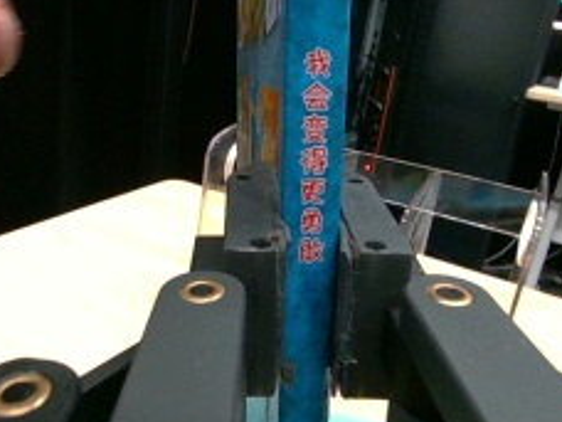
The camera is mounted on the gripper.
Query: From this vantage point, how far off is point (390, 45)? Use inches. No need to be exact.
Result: 80 in.
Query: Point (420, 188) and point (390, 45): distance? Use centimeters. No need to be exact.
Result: 169 cm.
